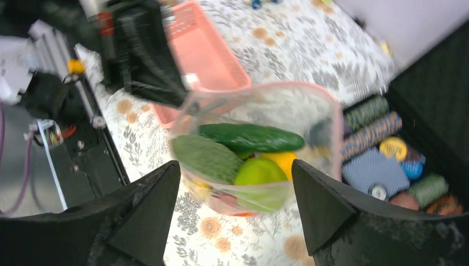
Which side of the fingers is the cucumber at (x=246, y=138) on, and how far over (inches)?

Right 0.5 inches

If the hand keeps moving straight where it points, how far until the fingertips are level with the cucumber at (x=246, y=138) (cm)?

9.8 centimeters

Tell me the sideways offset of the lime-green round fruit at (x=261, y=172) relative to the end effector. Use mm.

Right 30 millimeters

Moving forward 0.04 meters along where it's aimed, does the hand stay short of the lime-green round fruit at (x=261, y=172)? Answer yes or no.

Yes

